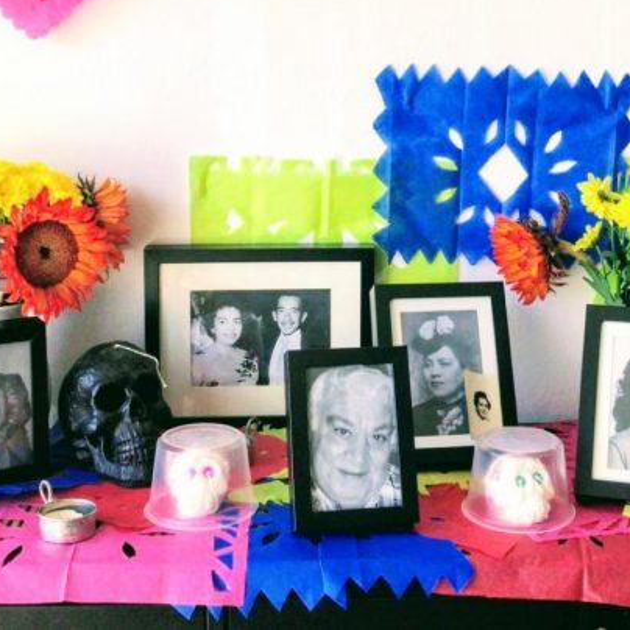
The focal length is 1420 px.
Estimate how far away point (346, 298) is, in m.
1.760
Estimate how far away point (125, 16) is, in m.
1.704
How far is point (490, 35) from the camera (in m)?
1.762
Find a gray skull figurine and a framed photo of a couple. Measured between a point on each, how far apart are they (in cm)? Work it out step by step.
Gray skull figurine: pixel (114, 410), depth ≈ 160.8 cm
Framed photo of a couple: pixel (248, 320), depth ≈ 174.5 cm
Offset in the image plane ≈ 16.7 cm
Depth offset = 174.5 - 160.8 = 13.7 cm
Straight-line distance = sqrt(offset in the image plane^2 + depth offset^2) = sqrt(16.7^2 + 13.7^2) = 21.6 cm
